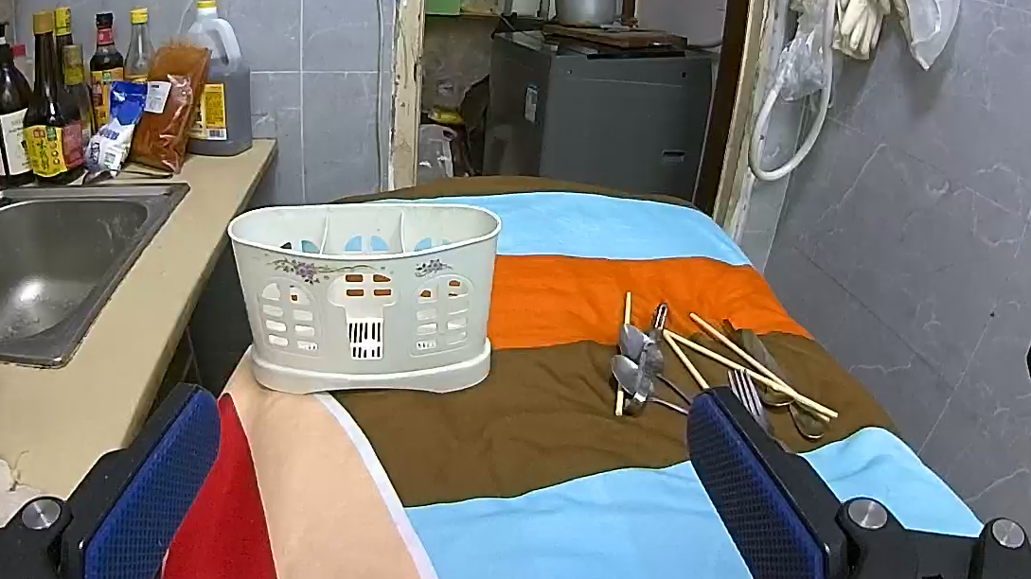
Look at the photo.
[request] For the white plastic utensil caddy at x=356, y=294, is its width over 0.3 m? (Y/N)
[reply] N.
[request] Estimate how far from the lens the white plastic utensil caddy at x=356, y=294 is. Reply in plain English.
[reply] Its depth is about 0.376 m.
